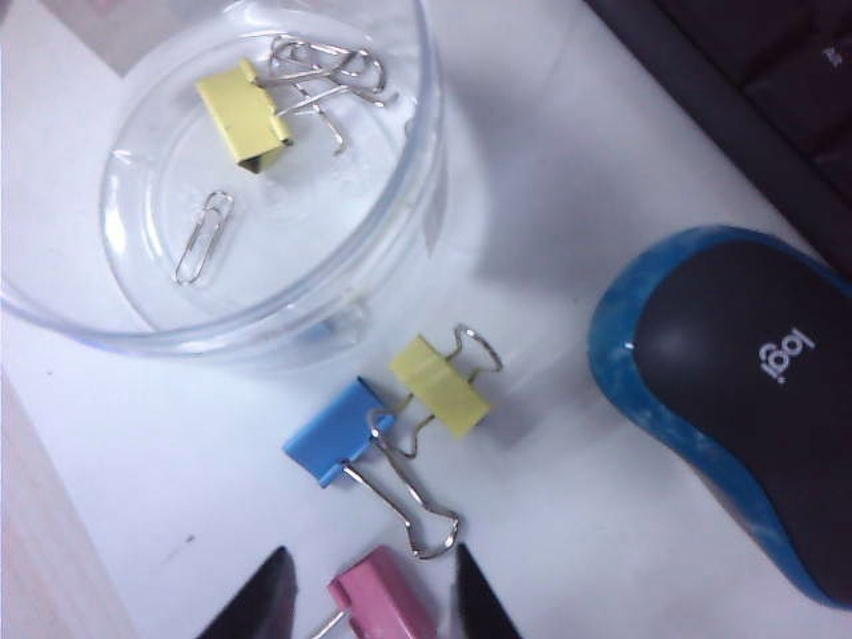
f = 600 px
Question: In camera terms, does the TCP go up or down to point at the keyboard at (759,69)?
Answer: Up.

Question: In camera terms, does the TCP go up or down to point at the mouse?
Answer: Up.

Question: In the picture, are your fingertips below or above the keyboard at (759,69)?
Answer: Below.

